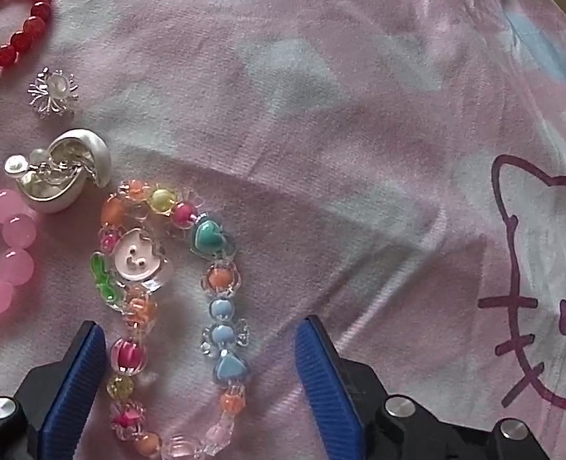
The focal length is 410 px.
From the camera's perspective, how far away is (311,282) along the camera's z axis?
0.423 feet

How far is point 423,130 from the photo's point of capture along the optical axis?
16.6cm

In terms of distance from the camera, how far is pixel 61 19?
0.474 ft

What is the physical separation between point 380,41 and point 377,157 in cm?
6.8

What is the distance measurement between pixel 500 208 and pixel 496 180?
0.048ft

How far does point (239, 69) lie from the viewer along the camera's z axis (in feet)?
0.49

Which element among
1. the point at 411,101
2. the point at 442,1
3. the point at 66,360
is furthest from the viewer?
the point at 442,1

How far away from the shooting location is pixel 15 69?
13.3 centimetres

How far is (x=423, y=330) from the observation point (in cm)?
13.3

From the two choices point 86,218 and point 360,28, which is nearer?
point 86,218

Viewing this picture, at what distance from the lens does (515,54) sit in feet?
0.75

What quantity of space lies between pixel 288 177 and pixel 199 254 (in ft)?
0.13

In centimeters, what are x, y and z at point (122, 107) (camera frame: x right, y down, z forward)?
(-5.7, -4.5, 13.6)

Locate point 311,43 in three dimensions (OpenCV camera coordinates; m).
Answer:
(0.015, -0.079, 0.163)

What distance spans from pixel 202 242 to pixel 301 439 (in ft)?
0.22

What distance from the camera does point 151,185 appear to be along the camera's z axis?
0.13 meters

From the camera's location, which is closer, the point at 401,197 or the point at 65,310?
the point at 65,310
